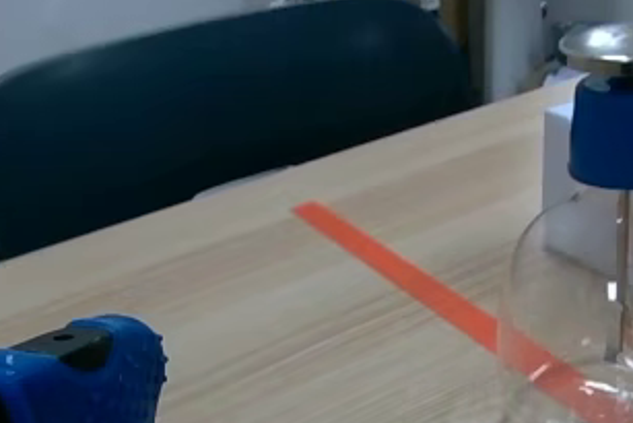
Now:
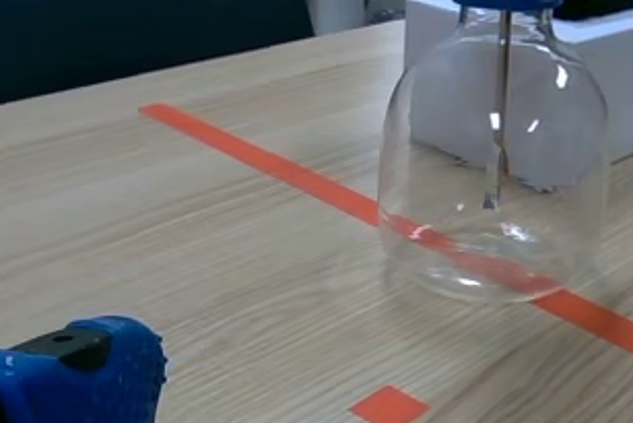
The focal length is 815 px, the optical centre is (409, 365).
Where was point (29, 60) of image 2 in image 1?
[202, 152]
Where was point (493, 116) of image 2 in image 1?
[608, 294]
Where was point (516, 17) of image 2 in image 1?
out of view
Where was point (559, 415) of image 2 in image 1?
out of view
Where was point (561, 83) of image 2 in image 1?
out of view
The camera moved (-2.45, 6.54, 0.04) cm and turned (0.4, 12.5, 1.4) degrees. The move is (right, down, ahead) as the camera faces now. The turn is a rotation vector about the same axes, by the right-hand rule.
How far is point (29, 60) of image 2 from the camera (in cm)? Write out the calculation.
Same point in image 1: (202, 152)
Lens distortion: small
With the camera's turn undone = (202, 152) rotated by (-0.4, -12.5, -1.4) degrees = (-7, 148)
Parallax in y = 148 - 60 = 88 px
Pixels from centre = 148 - 365 = -217 px
Depth = (focal length · move down - pixels from centre · move ahead) / parallax = (815 · 6.54 - (-217) · 0.04) / 88 = (5330.1 - (-8.68)) / 88 = 5338.78 / 88 = 60.7 cm
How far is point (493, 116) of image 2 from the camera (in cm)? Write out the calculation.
Same point in image 1: (608, 294)
Lens distortion: small
With the camera's turn undone = (608, 294) rotated by (-0.4, -12.5, -1.4) degrees = (425, 299)
Parallax in y = 299 - 116 = 183 px
Pixels from centre = 299 - 365 = -66 px
Depth = (focal length · move down - pixels from centre · move ahead) / parallax = (815 · 6.54 - (-66) · 0.04) / 183 = (5330.1 - (-2.64)) / 183 = 5332.74 / 183 = 29.1 cm
